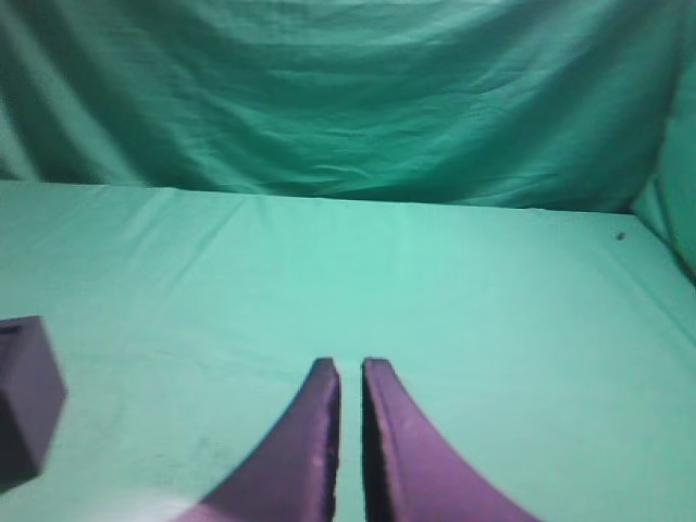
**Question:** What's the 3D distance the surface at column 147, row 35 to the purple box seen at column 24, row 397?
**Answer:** 21.3 inches

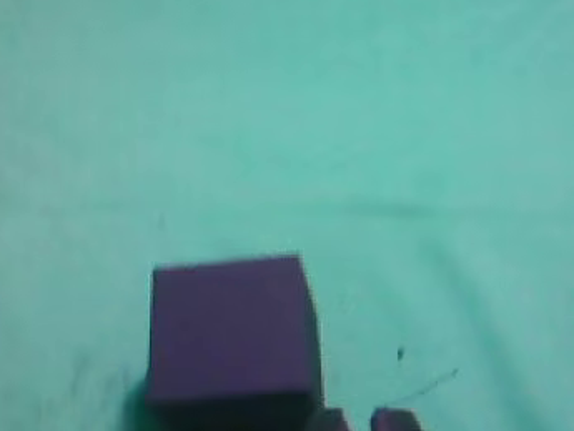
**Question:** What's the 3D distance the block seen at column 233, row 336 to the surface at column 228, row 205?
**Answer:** 4.6 inches

